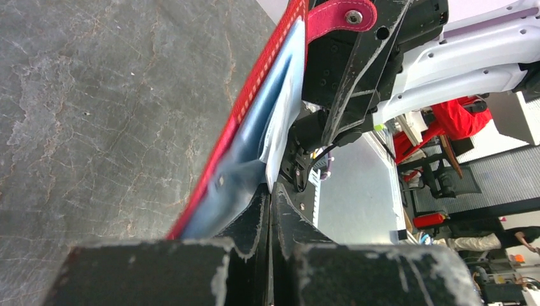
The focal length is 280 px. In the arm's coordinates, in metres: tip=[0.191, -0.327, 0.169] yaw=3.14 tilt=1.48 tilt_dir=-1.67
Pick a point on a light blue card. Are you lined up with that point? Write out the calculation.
Light blue card: pixel (255, 143)
Where the gripper would land if lowered straight down: (140, 242)
Error right in the image ~ -0.027 m, after correcting for the viewing angle (in raw pixels, the point is right of the landing spot)
Error up in the image ~ 0.008 m
Image right, in the arm's axes = (cos(yaw), sin(yaw)) = (cos(3.14), sin(3.14)) = (-1.000, 0.002)
Image up, in the arm's axes = (-sin(yaw), cos(yaw)) = (-0.002, -1.000)
Move = error right * image right + error up * image up = -0.027 * (-1.000, 0.002) + 0.008 * (-0.002, -1.000) = (0.027, -0.008) m
Target = tip + move = (0.191, -0.327) + (0.027, -0.008) = (0.218, -0.335) m
Length of the move = sqrt(0.027**2 + (-0.008)**2) = 0.028 m
Lined up (within 0.02 m)? 0.028 >= 0.02, so no
